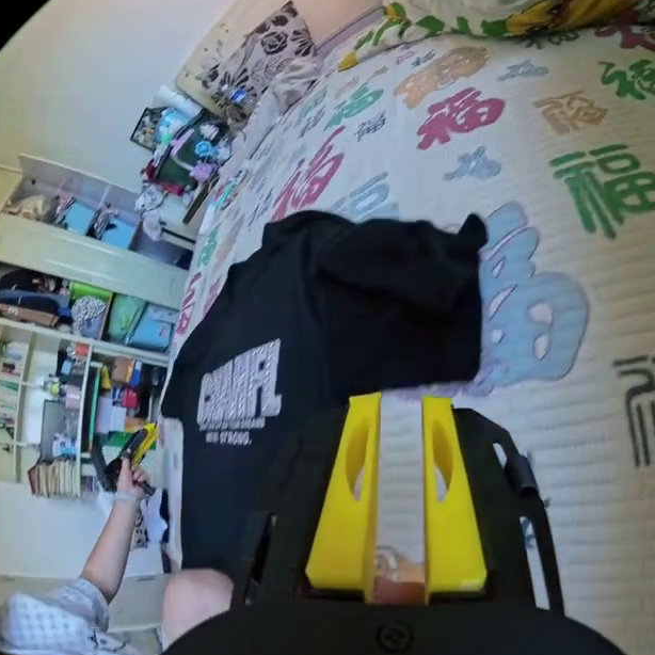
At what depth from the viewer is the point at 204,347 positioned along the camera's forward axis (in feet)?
2.277

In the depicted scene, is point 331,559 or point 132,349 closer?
point 331,559

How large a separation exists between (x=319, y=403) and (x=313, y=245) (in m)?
0.235

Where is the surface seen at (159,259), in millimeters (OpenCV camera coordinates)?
(-1677, -736, 2841)

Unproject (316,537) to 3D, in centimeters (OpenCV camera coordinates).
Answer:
(-0.5, 4.8, 6.0)

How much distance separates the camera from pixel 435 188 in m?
0.314

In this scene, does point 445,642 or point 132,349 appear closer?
point 445,642

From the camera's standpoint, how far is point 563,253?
189 mm

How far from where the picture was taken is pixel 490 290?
0.224m

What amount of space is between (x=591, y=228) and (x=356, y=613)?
28.3cm

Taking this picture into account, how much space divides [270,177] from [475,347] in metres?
0.785

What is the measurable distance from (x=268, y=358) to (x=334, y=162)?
1.187 feet

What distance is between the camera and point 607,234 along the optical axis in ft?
0.546

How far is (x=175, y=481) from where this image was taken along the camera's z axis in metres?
0.744

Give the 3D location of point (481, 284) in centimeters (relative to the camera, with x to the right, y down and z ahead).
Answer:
(12.6, -4.1, 23.2)

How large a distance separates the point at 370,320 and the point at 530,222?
17.8 cm

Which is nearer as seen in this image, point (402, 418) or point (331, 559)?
point (331, 559)

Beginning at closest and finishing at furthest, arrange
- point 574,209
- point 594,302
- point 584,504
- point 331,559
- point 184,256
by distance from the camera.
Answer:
point 331,559
point 584,504
point 594,302
point 574,209
point 184,256

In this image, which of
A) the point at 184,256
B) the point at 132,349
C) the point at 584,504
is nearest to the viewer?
the point at 584,504

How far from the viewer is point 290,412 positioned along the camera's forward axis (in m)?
0.364

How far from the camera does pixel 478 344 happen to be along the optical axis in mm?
215

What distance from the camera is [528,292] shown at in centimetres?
20.0

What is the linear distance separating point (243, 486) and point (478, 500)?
0.436 meters
